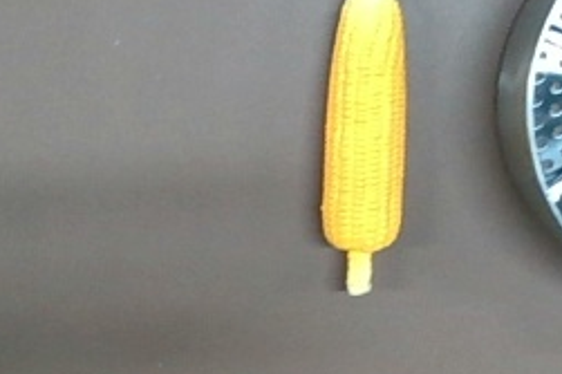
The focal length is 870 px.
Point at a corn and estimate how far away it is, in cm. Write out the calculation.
Pixel: (363, 180)
Edges: (328, 120), (406, 123)
Size in the image = √((406 - 328)² + (123 - 120)²) = 78 px
Actual size ≈ 4.7 cm
Depth = focal length · actual size / size in the image = 870 · 4.7 / 78 = 52.4 cm
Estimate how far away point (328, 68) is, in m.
0.549
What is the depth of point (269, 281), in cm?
58.0
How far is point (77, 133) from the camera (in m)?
0.563
